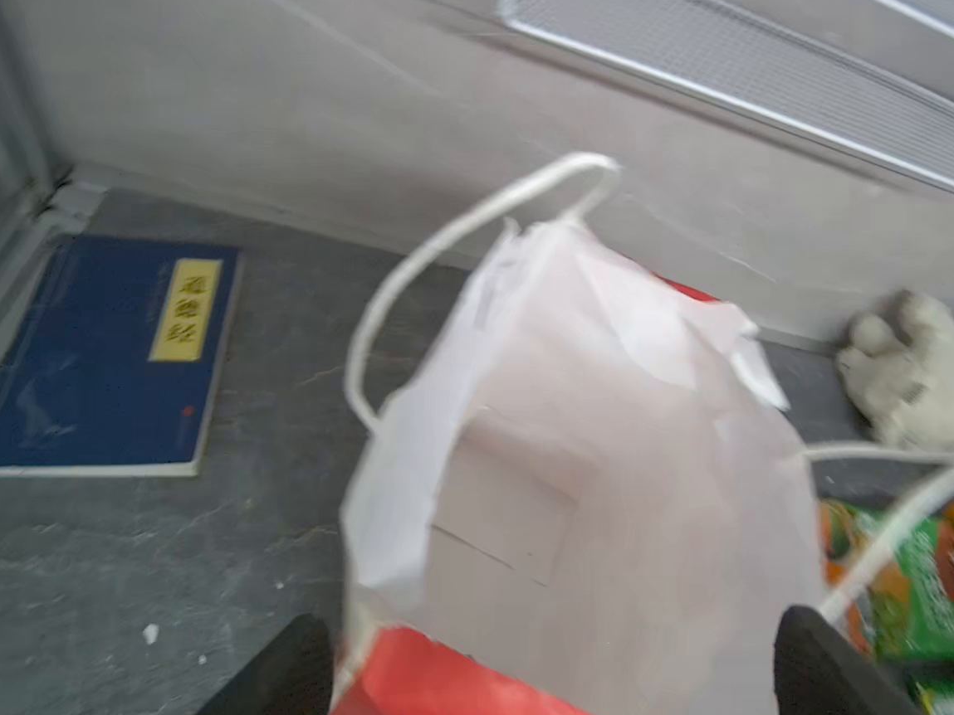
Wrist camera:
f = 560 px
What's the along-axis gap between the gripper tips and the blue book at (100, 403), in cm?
26.6 cm.
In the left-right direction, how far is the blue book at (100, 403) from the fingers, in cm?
Left: 31.1 cm.
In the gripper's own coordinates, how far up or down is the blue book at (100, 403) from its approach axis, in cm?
Down: 12.7 cm.
